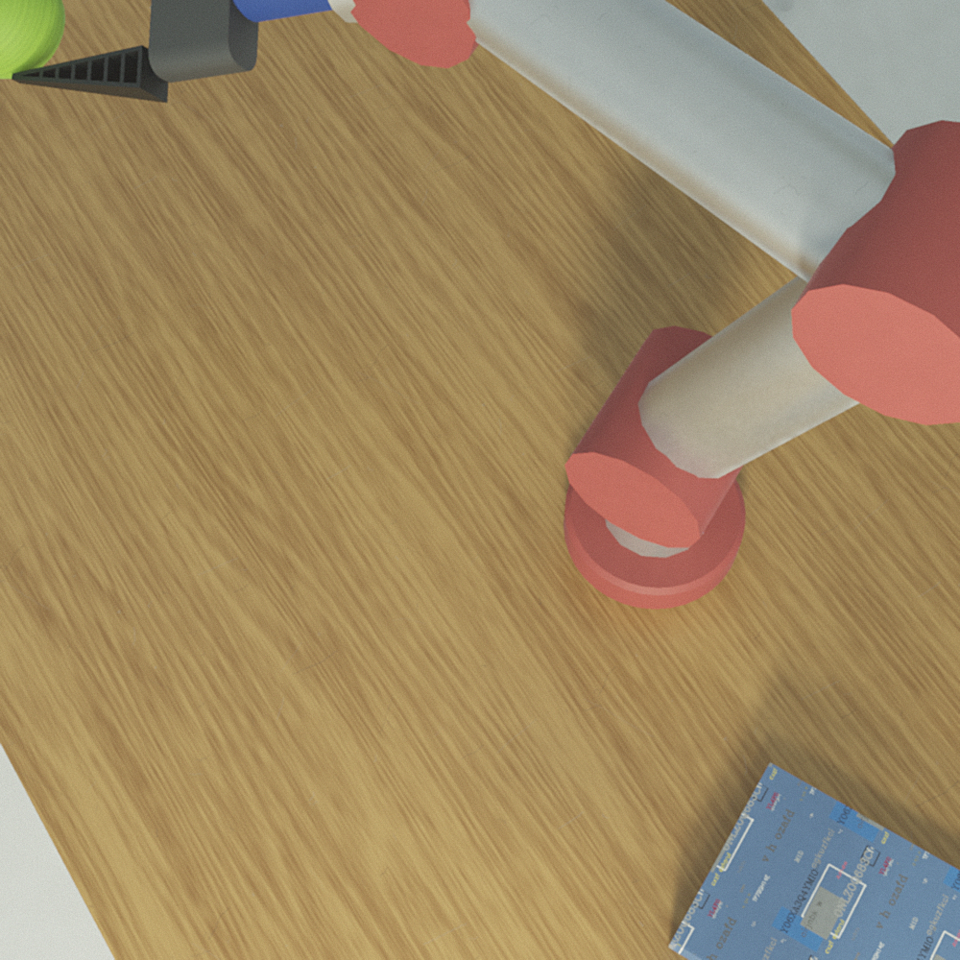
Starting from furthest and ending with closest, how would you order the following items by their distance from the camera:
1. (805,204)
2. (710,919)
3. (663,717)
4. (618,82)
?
(663,717)
(710,919)
(618,82)
(805,204)

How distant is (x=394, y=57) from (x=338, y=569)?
468 mm

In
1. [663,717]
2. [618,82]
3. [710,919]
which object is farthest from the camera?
[663,717]

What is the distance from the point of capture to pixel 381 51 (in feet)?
4.61

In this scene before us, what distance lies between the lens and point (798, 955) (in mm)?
1063

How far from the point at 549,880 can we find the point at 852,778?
0.22 meters

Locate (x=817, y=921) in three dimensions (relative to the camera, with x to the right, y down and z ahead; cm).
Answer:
(21.8, 28.5, 107.2)

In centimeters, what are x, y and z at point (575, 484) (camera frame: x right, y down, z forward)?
(6.3, 0.3, 108.9)

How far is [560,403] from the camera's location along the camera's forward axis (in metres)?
1.26

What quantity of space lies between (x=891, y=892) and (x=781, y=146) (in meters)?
0.53

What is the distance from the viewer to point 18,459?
4.081 ft

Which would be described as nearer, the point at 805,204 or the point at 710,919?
the point at 805,204

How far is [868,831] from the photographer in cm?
109.6

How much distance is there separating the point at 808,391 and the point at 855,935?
40.0 cm

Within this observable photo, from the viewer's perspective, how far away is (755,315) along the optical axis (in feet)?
2.96

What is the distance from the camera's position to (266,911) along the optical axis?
110.0cm

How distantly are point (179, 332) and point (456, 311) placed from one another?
216 millimetres

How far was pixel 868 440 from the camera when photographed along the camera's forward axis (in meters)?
1.25

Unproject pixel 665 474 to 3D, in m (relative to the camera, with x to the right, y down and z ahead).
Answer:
(0.114, -0.003, 1.020)

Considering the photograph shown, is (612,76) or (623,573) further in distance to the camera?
(623,573)

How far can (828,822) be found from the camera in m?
1.10

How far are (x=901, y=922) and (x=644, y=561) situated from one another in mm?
293

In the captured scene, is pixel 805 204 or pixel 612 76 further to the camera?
pixel 612 76
